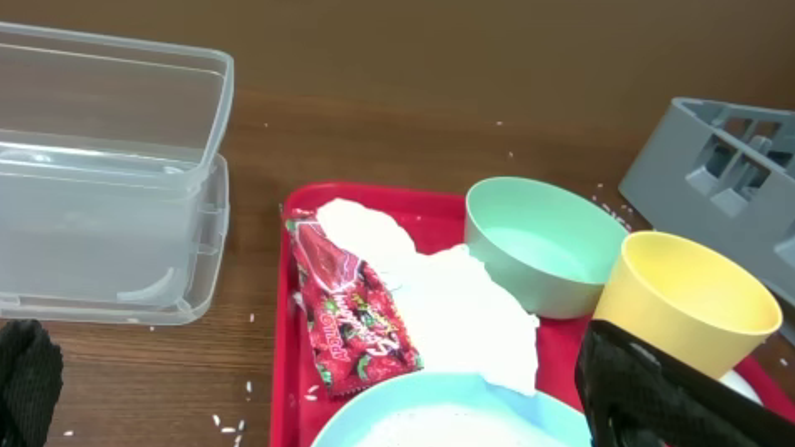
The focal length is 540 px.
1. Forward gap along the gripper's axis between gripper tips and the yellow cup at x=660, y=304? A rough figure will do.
The gripper's remaining advance to be level with the yellow cup at x=660, y=304 is 0.13 metres.
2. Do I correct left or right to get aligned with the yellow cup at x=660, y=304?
With respect to the fingers, the yellow cup at x=660, y=304 is located on the right.
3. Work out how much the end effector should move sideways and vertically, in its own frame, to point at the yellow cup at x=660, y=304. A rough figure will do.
To line the gripper up with the yellow cup at x=660, y=304 in its own frame, it should move 0.17 metres to the right and 0.11 metres down.
